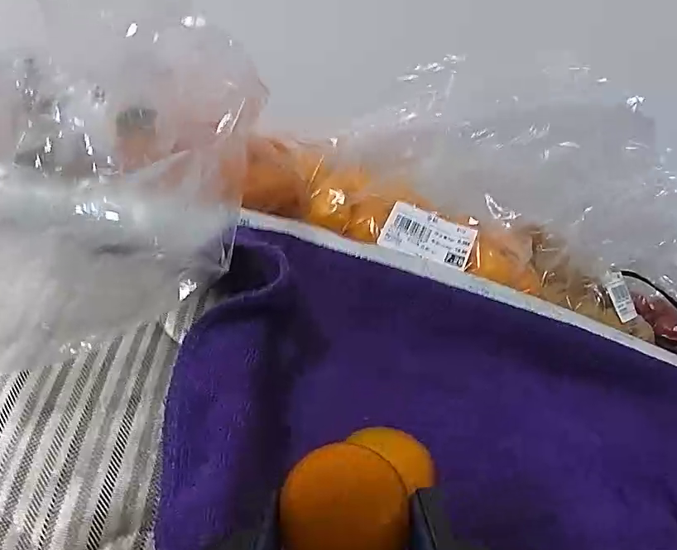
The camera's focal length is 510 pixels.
Query: i need the depth for pixel x=472, y=283
(in cm)
Result: Approximately 26.9 centimetres.
Query: So which is further, pixel x=426, y=266 or pixel x=266, y=64?
Result: Pixel x=266, y=64.
Query: How far is pixel x=578, y=95 beyond pixel x=141, y=466 as seen from the camera, in cm?
Result: Approximately 21.6 centimetres.
Query: Is pixel x=442, y=318 or pixel x=578, y=235 the nearer one?
Result: Pixel x=442, y=318.
